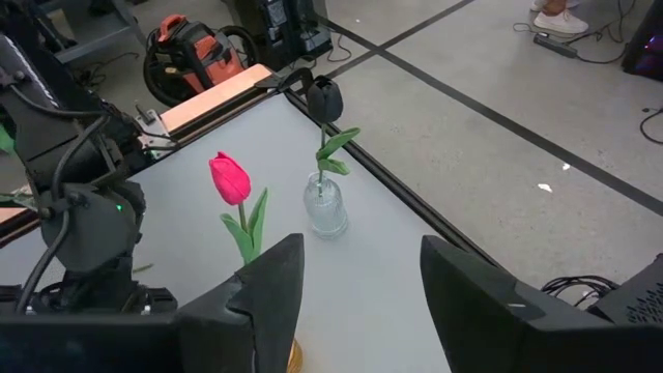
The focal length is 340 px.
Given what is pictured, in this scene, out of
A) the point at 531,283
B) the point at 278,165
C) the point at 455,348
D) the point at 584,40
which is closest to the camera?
the point at 455,348

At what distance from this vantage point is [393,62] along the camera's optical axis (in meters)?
2.30

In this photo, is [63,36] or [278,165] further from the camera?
[63,36]

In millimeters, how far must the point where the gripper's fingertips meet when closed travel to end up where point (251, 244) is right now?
215

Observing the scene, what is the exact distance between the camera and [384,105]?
2048mm

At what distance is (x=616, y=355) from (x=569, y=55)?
2627 millimetres

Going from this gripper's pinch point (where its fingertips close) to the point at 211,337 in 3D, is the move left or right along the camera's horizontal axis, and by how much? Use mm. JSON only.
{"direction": "left", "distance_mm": 26}

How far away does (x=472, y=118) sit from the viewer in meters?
1.88

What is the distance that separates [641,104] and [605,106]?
0.547ft

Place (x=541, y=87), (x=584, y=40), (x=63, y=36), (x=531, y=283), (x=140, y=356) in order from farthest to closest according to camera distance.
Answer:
1. (x=63, y=36)
2. (x=584, y=40)
3. (x=541, y=87)
4. (x=531, y=283)
5. (x=140, y=356)

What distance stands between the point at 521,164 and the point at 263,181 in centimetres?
145.5

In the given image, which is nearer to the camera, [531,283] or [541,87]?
[531,283]

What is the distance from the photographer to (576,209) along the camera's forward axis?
1.46m

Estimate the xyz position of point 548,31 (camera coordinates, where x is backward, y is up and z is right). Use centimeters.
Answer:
(-225.8, 107.2, 146.6)

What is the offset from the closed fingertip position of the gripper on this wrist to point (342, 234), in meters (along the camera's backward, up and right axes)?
(-0.460, -0.059, 0.005)

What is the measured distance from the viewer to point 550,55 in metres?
2.11

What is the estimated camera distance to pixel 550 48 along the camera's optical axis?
213.5 centimetres

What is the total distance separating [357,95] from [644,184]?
1.51m

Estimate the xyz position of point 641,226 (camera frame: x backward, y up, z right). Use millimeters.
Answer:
(-1379, -155, 1282)

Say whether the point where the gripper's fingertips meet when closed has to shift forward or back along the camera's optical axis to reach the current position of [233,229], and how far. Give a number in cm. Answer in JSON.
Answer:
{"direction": "forward", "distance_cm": 19.3}

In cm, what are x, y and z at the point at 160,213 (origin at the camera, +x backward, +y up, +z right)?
(-65.3, -4.9, -33.9)

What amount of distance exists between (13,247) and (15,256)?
26 millimetres

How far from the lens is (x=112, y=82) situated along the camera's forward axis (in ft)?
8.44

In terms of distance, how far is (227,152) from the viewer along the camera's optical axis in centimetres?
72.6

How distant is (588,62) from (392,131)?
1304mm

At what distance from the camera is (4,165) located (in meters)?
2.18

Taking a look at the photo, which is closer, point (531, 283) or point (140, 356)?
point (140, 356)
